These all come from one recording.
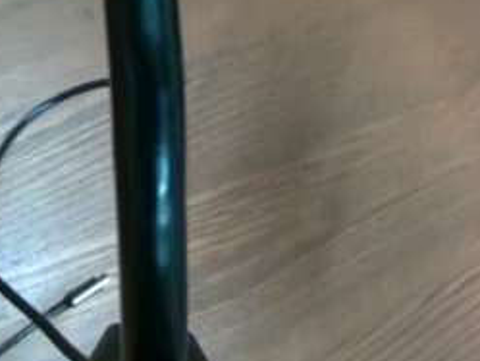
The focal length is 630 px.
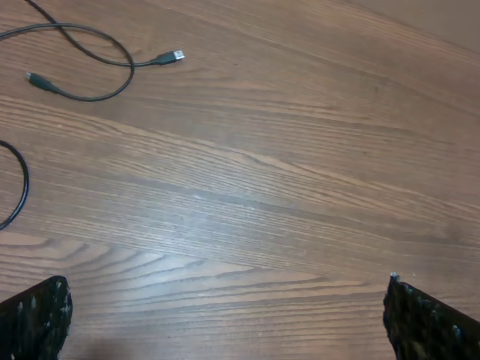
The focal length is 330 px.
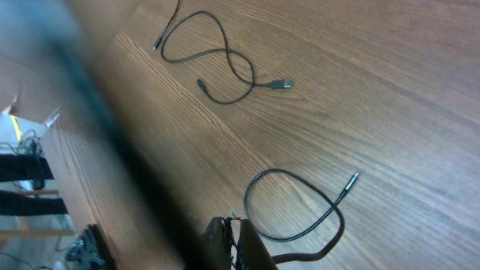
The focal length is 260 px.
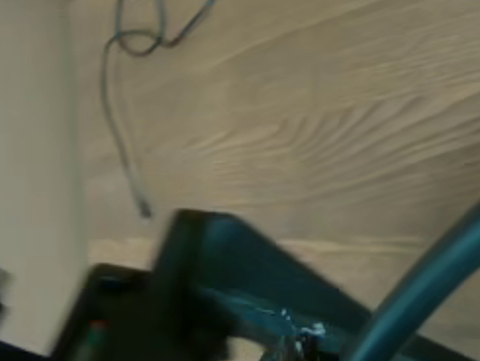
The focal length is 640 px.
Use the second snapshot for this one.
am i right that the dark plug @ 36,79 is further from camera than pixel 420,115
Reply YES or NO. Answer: NO.
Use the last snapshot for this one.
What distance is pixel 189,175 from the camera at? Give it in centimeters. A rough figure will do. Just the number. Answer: 80
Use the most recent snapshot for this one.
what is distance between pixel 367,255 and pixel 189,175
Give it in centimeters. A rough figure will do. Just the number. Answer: 29
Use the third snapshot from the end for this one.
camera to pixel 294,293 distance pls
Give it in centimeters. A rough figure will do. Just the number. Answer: 44
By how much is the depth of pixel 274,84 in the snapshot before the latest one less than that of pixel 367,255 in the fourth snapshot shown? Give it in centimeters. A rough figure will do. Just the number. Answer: 11
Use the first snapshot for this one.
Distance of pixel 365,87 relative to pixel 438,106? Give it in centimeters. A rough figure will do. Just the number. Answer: 9
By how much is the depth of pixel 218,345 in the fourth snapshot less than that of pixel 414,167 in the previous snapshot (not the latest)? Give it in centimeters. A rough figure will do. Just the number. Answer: 16
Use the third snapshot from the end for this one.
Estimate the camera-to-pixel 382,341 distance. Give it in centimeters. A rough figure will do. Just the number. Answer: 47
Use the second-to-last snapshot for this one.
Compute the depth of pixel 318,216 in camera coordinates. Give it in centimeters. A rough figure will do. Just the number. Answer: 38
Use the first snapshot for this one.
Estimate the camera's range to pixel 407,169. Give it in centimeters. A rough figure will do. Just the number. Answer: 64
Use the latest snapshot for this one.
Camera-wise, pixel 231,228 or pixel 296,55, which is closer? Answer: pixel 231,228
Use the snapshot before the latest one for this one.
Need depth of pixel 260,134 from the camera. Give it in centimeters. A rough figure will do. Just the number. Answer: 46
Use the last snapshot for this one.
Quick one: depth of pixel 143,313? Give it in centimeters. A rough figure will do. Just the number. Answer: 15
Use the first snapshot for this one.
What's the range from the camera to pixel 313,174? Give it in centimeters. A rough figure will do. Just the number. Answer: 59
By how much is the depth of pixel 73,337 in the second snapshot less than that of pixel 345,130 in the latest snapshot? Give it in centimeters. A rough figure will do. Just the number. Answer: 24
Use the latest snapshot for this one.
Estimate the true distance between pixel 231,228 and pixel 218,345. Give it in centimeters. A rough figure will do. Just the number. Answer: 4
